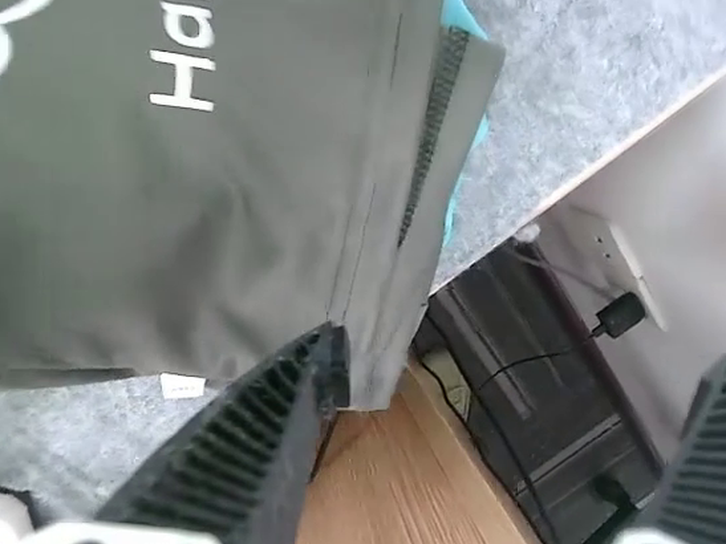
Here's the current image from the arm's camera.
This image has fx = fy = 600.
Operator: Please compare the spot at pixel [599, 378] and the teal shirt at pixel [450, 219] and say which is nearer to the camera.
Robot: The teal shirt at pixel [450, 219] is the nearer one.
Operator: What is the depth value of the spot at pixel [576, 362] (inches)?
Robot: Estimated at 44.3in.
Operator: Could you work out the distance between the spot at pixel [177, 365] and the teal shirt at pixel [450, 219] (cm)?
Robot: ~12.7cm
